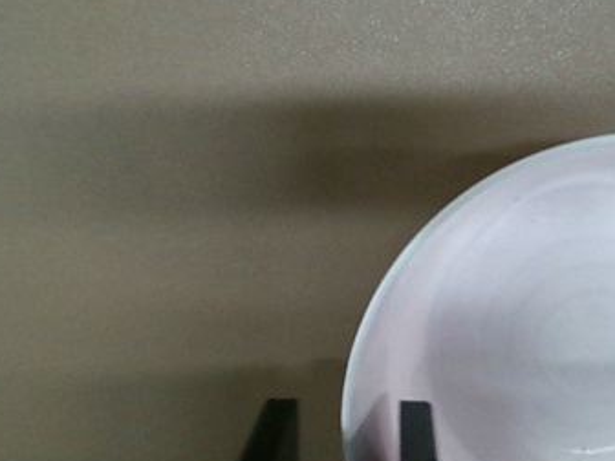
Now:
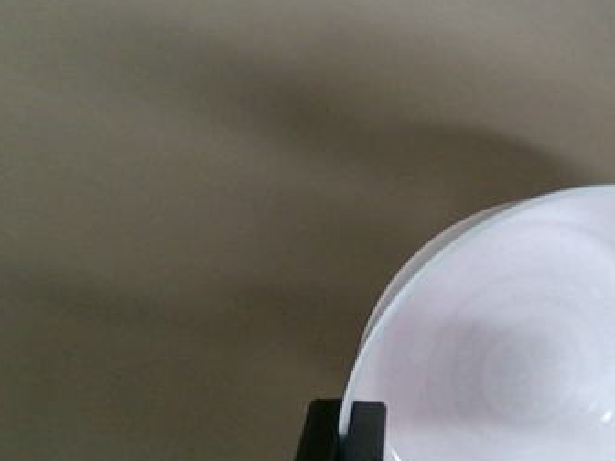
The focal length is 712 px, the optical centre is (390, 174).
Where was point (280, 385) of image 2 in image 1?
out of view
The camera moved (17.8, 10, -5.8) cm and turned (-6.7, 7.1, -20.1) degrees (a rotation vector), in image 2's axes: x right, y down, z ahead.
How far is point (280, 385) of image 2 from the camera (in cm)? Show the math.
Same point in image 1: out of view, so can't triangulate
Depth ≈ 29.2 cm
